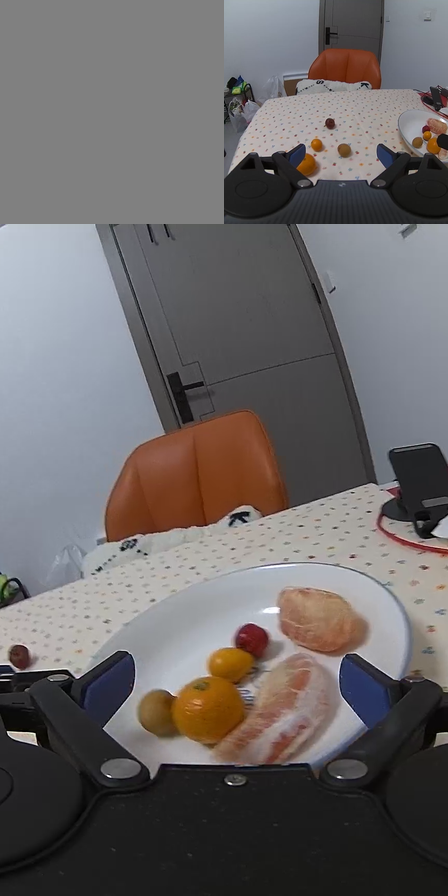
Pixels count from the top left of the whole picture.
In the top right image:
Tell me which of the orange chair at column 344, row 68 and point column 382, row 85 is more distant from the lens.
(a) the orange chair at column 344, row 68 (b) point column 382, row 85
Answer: b
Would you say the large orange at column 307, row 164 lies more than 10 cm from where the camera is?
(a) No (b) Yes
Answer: b
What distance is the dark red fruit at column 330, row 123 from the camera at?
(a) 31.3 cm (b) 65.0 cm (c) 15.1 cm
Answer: a
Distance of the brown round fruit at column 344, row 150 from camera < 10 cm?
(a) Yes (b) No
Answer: b
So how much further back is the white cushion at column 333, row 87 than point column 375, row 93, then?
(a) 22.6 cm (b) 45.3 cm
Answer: a
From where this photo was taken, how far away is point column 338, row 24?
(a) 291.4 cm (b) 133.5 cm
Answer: b
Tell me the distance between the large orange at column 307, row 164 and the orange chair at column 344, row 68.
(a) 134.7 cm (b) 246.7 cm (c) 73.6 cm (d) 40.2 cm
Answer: c
